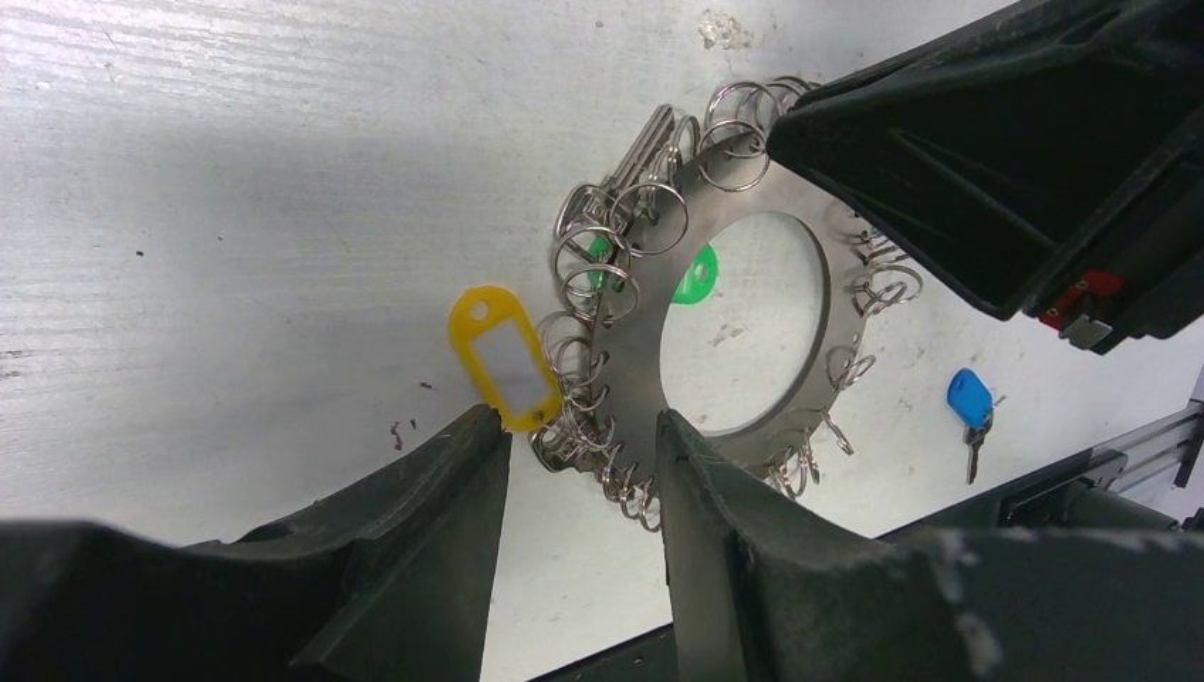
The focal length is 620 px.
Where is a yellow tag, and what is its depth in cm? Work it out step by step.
Pixel: (501, 357)
Edge pixels: (470, 375), (540, 340)
Apparent span = sqrt((540 - 470)^2 + (375 - 340)^2) = 78 px
Real span: about 2.3 cm
Distance from the camera = focal length * real span / apparent span = 620 * 2.3 / 78 = 18.3 cm
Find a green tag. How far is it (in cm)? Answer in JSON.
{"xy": [696, 277], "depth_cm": 21.0}
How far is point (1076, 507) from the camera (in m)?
0.448
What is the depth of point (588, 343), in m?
0.195
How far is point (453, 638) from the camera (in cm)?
9.9
